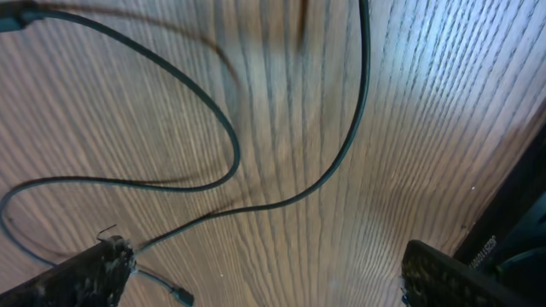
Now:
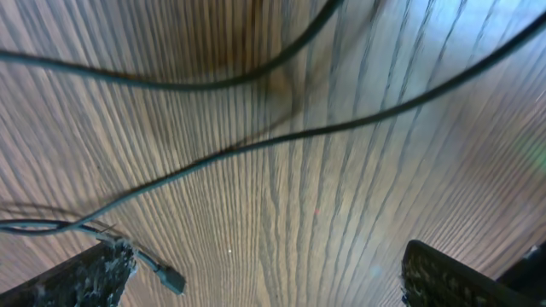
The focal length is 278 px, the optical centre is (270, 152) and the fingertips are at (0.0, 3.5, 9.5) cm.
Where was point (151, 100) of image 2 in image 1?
[158, 193]
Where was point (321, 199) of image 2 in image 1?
[275, 239]
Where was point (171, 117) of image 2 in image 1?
[171, 200]
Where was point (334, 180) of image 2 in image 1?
[281, 227]
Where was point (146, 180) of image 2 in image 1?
[159, 234]
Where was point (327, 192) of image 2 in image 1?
[278, 234]
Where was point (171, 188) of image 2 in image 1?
[175, 238]
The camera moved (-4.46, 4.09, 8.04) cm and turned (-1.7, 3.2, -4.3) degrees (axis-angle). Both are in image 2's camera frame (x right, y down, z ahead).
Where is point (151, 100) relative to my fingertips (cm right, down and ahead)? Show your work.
Match in image 1: (158, 193)
Lens distortion: small
With the camera's turn undone = (158, 193) rotated by (1.7, -3.2, 4.3) degrees = (137, 176)
Shift in y = 176 - 100 = 76 px
Pixels from centre = 176 - 152 = 24 px
Depth = (focal length · move down - pixels from centre · move ahead) / shift = (278 · 4.09 - 24 · 8.04) / 76 = (1137.02 - 192.96) / 76 = 944.06 / 76 = 12.4 cm
Right of the camera = (x - centre x) · depth / focal length = (151 - 270) · 12.4 / 278 = -5.3 cm
Down from the camera = (y - centre y) · depth / focal length = (100 - 152) · 12.4 / 278 = -2.3 cm
Offset = (right, down, depth) - fingertips = (-5.3, -2.3, 12.4) - (0.0, 3.5, 9.5) = (-5.3, -5.8, 2.9) cm
Is that point where the fingertips would close? no
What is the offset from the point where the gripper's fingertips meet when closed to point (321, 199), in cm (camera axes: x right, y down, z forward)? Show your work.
Match in image 1: (275, 239)
Lens distortion: small
With the camera's turn undone = (275, 239) rotated by (1.7, -3.2, 4.3) degrees = (253, 230)
Shift in x = 253 - 321 = -68 px
Pixels from centre = 253 - 270 = -17 px
Depth = (focal length · move right - pixels from centre · move ahead) / shift = (278 · (-4.46) - (-17) · 8.04) / (-68) = (-1239.88 - (-136.68)) / (-68) = -1103.2 / (-68) = 16.2 cm
Right of the camera = (x - centre x) · depth / focal length = (321 - 270) · 16.2 / 278 = 3.0 cm
Down from the camera = (y - centre y) · depth / focal length = (199 - 152) · 16.2 / 278 = 2.7 cm
Offset = (right, down, depth) - fingertips = (3.0, 2.7, 16.2) - (0.0, 3.5, 9.5) = (3.0, -0.8, 6.7) cm
Is that point where the fingertips would close? no
